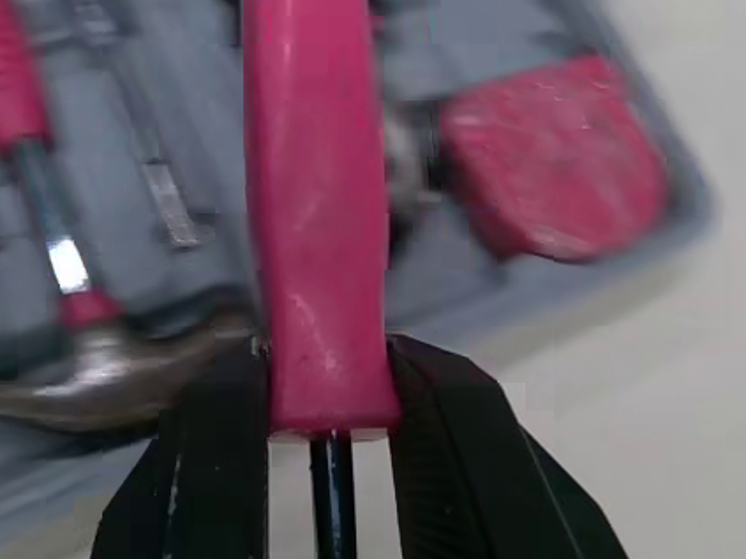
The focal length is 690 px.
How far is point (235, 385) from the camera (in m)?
0.082
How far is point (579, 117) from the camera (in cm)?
19.0
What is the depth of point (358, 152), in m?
0.099
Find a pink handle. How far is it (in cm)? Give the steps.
Position in the image: (313, 111)
Edge pixels: (250, 172), (384, 164)
Apparent size = √((384 − 250)² + (172 − 164)²) = 134 px
Actual size ≈ 2.0 cm
Depth = focal length × actual size / apparent size = 690 × 2.0 / 134 = 10.3 cm
